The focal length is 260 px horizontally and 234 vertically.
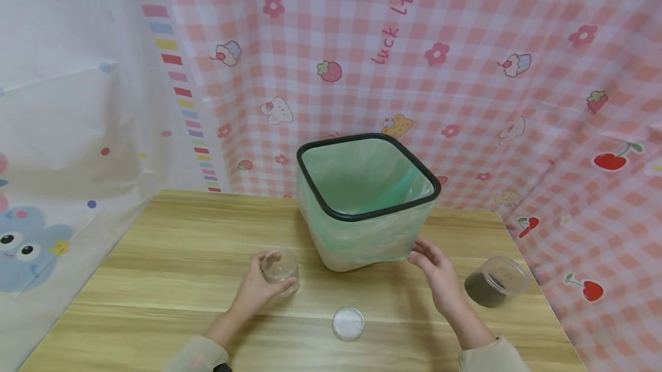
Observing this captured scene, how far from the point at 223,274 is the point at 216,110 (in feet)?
1.302

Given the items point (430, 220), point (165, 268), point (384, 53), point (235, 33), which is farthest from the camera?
point (430, 220)

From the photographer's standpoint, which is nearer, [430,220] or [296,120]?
[296,120]

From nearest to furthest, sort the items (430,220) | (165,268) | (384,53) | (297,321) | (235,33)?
1. (235,33)
2. (384,53)
3. (297,321)
4. (165,268)
5. (430,220)

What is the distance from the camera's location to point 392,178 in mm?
554

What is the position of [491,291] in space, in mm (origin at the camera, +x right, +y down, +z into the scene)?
(355, 264, 581)

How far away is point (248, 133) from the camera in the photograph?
600mm

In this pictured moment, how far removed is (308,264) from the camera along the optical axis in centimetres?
59.5

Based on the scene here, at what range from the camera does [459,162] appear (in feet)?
2.040

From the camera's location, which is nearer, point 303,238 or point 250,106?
point 250,106

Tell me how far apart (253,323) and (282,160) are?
0.403m

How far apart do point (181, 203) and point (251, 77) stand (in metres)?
0.450

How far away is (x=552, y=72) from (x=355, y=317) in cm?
62.2

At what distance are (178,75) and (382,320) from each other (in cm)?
67.0

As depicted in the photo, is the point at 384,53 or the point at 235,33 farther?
the point at 384,53

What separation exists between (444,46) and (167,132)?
605 mm

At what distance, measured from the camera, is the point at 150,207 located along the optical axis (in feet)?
2.269

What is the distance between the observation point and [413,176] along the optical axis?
0.502 m

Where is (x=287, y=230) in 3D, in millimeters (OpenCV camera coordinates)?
(-121, 132, 686)

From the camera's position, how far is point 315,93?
504mm

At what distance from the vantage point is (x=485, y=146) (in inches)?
22.63

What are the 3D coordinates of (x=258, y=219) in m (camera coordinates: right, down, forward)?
(-0.204, 0.101, 0.699)

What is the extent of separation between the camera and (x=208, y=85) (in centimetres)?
42.8
